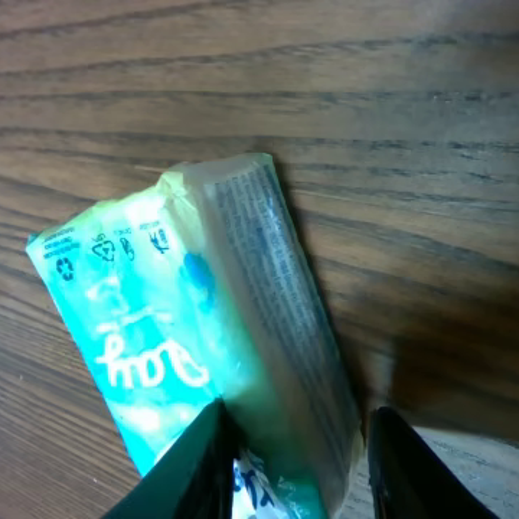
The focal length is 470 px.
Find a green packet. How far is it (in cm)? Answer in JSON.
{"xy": [172, 268], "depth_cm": 7.9}
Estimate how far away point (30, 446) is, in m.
0.18
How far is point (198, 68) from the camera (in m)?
0.10
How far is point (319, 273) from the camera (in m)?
0.10
